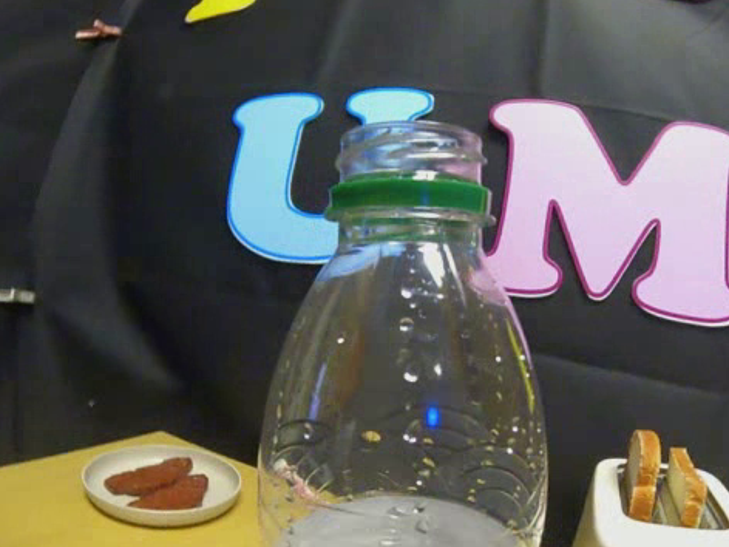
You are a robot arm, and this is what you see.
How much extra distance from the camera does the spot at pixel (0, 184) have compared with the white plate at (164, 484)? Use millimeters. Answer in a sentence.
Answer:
That's about 329 millimeters.
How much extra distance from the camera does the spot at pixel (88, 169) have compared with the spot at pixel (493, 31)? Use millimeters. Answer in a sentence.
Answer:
That's about 285 millimeters.
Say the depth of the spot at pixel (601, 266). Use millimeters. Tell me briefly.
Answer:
About 549 millimeters.
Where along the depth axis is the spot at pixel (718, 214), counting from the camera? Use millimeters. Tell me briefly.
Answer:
About 501 millimeters from the camera.
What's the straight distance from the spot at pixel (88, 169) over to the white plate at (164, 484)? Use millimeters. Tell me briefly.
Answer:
Around 779 millimeters.
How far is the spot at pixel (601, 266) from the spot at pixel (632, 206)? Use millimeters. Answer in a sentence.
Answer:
I get 96 millimeters.
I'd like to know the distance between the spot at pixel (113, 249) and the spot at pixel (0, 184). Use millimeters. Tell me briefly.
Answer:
~326 millimeters
